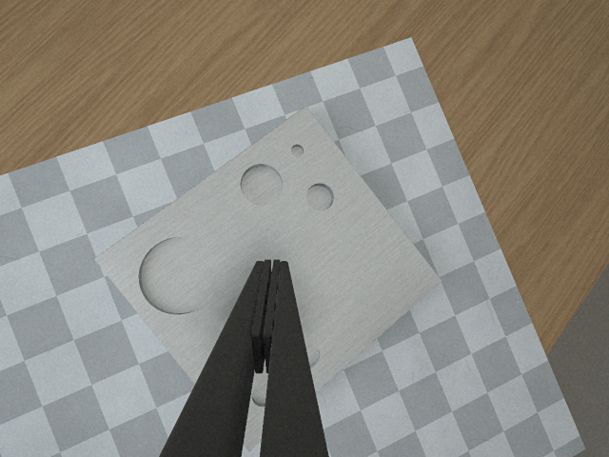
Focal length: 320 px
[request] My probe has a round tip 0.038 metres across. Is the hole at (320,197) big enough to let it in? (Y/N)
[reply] N
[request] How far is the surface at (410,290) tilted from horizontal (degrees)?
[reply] 0°
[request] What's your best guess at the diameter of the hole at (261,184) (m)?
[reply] 0.026 metres
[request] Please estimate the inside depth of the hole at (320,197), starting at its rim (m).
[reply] 0.008 metres
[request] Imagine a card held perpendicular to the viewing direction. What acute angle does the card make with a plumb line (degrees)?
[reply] 82°
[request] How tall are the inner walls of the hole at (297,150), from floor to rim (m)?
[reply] 0.004 metres
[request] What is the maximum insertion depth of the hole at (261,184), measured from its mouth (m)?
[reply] 0.007 metres
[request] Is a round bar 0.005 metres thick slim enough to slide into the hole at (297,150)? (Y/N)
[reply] Y
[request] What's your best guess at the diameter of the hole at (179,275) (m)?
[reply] 0.045 metres
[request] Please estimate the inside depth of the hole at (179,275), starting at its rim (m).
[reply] 0.004 metres
